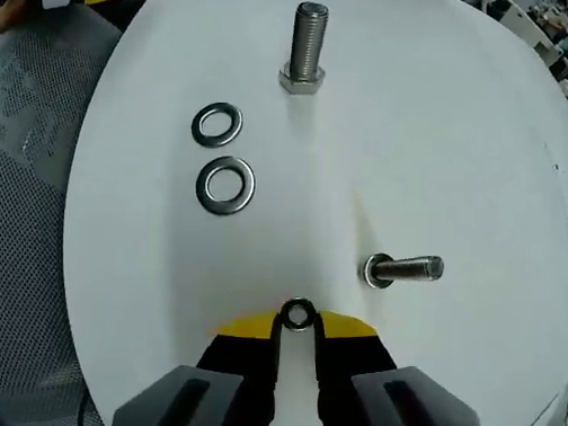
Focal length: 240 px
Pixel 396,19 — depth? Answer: The depth is 20.2 centimeters.
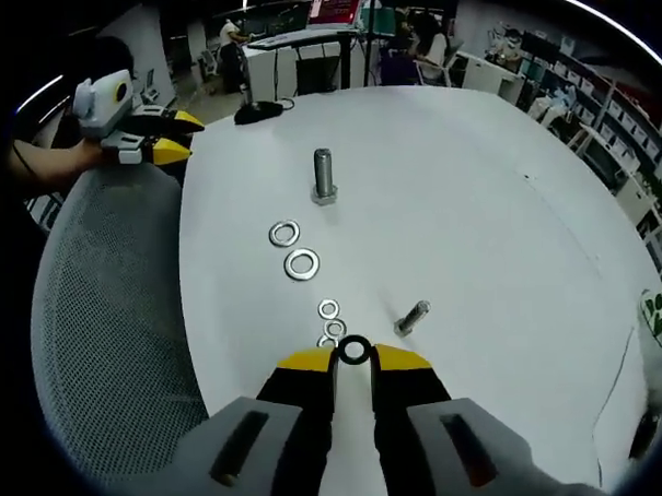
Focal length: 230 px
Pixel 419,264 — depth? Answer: The depth is 22.5 centimeters.
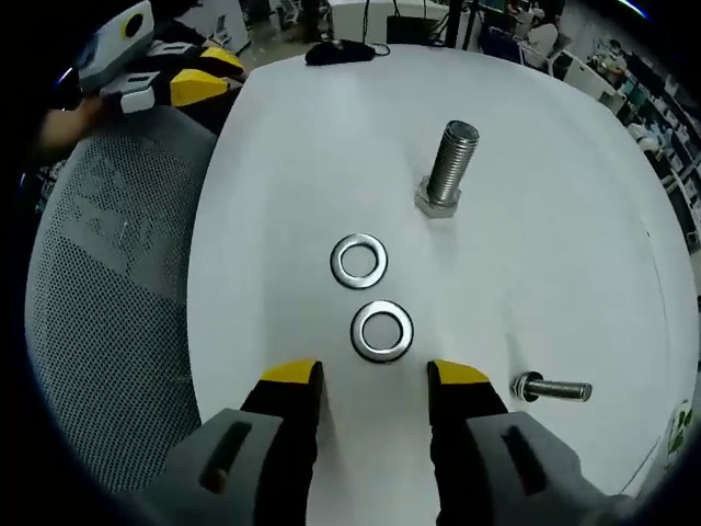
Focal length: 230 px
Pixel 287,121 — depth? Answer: The depth is 20.7 centimeters.
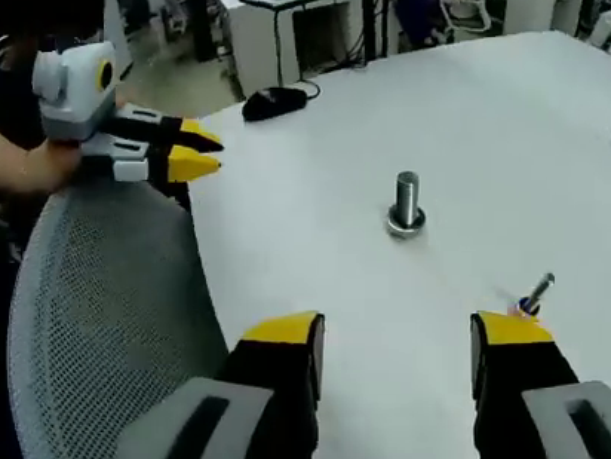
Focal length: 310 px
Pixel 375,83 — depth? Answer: The depth is 51.3 centimeters.
